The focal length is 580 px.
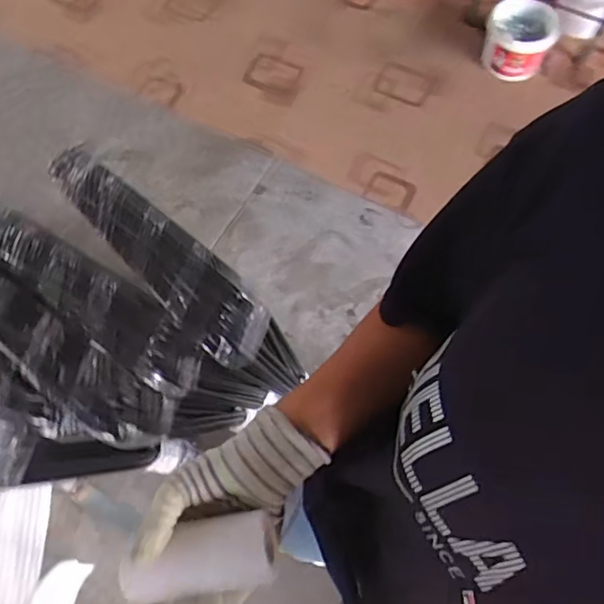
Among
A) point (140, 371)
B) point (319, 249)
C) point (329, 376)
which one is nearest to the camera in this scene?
point (329, 376)

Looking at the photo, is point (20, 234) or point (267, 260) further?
point (267, 260)

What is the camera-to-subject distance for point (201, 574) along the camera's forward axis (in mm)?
374

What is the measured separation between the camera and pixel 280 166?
1691mm

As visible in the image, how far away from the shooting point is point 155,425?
0.629 meters

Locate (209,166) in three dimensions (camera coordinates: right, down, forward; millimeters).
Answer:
(-271, -394, 1667)

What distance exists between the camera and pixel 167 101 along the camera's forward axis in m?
1.773

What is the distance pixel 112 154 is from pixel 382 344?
1.547 metres

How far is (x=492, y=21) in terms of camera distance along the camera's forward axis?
1715mm

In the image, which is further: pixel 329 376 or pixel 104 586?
pixel 104 586

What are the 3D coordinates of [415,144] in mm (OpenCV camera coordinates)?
(330, -458, 1688)

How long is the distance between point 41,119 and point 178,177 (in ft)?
1.802

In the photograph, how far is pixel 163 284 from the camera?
0.639 meters

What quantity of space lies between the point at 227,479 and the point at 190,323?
26.6 centimetres

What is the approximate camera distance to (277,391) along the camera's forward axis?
1.067 m

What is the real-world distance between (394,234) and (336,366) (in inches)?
47.05

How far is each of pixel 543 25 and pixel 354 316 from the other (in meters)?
1.057

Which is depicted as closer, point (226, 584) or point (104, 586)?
point (226, 584)

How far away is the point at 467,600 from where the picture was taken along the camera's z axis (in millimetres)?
290

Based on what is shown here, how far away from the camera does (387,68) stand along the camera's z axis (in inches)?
70.57

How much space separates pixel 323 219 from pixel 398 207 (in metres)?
0.212

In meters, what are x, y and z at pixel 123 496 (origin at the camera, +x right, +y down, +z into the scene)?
(-0.411, 0.449, 1.322)

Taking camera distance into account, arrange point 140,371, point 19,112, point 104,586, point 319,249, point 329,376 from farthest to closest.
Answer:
point 19,112 → point 319,249 → point 104,586 → point 140,371 → point 329,376
